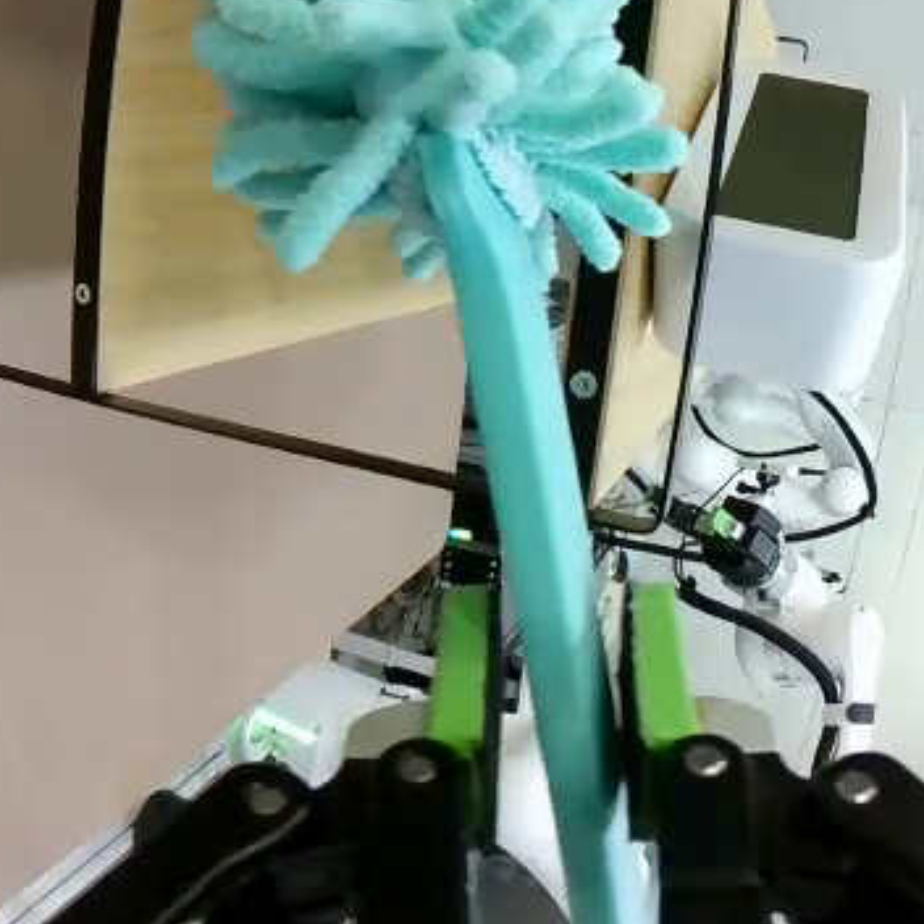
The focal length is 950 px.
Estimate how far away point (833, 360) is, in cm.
25.9
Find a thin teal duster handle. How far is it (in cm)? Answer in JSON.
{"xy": [515, 387], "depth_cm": 12.6}
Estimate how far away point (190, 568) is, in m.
0.664
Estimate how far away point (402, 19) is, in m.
0.109
